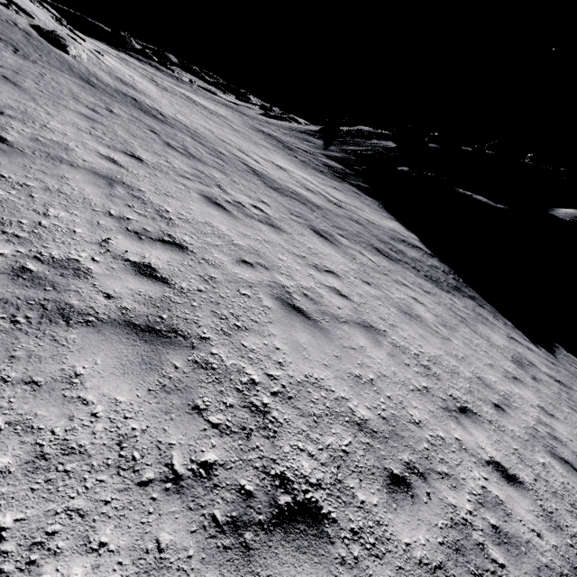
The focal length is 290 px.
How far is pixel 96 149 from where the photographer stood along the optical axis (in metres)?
6.50

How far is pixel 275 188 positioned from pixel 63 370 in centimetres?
1211

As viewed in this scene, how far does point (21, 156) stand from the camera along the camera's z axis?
15.5ft

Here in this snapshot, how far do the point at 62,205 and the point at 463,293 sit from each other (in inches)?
624

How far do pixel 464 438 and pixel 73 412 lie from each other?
5.07 m

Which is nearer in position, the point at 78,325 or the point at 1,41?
the point at 78,325

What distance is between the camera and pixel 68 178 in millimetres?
4926

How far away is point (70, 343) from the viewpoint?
261 centimetres

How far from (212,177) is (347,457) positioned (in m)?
8.99

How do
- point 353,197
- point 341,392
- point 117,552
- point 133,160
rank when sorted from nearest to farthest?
point 117,552, point 341,392, point 133,160, point 353,197

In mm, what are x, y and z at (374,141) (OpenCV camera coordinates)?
(14605, -25004, 48938)

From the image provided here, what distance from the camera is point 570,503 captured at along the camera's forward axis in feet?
14.5

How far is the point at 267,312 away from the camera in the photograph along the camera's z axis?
180 inches

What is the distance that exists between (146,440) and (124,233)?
3279mm

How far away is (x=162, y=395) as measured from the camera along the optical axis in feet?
8.65

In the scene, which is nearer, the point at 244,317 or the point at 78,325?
the point at 78,325

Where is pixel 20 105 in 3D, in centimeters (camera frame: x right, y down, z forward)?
(-592, -405, 637)

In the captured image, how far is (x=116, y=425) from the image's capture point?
2.26m

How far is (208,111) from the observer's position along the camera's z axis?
25547 mm

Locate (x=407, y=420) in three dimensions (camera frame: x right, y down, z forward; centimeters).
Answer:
(170, 188, 411)

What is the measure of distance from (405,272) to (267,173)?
8.84 m

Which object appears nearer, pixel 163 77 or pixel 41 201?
pixel 41 201

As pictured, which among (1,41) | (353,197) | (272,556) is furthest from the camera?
(353,197)
